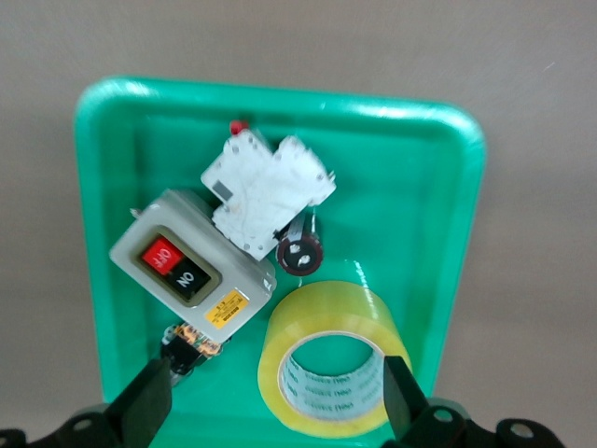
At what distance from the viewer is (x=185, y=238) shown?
226 millimetres

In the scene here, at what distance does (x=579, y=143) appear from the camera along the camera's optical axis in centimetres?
25.3

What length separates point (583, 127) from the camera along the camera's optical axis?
0.250 m

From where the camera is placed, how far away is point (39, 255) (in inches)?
11.27

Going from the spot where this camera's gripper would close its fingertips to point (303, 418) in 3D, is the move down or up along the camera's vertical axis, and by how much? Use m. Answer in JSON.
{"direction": "down", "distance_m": 0.083}

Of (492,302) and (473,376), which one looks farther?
(473,376)

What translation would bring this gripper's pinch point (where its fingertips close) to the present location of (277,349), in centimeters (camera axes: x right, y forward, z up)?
(-0.6, 8.9, -2.3)

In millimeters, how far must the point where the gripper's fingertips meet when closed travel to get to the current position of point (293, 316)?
91

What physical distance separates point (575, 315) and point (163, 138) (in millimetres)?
353

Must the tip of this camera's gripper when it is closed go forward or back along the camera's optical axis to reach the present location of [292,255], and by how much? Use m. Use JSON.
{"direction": "forward", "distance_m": 0.064}

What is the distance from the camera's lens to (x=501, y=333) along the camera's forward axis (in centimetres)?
30.2

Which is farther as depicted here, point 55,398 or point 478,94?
point 55,398

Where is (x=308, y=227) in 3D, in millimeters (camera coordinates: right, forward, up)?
(4, 240, 0)

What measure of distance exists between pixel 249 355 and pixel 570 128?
0.301m

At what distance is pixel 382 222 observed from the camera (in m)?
0.272

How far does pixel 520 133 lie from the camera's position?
25.2 centimetres

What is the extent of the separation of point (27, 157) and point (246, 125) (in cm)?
16.6

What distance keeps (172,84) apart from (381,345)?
0.723 feet

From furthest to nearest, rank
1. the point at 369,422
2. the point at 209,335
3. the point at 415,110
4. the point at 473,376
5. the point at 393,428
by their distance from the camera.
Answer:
1. the point at 473,376
2. the point at 369,422
3. the point at 209,335
4. the point at 415,110
5. the point at 393,428

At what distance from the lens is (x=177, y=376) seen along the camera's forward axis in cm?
28.3

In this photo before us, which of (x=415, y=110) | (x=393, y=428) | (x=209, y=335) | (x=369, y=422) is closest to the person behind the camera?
(x=393, y=428)

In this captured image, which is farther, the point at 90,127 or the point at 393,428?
the point at 90,127

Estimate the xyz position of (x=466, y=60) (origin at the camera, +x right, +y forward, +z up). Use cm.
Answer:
(11.0, 23.8, 11.1)

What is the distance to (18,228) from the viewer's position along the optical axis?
11.00 inches

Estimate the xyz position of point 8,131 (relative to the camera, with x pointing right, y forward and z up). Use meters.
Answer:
(-0.210, 0.257, 0.069)

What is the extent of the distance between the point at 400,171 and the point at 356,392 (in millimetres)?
180

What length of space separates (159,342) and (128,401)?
0.204 meters
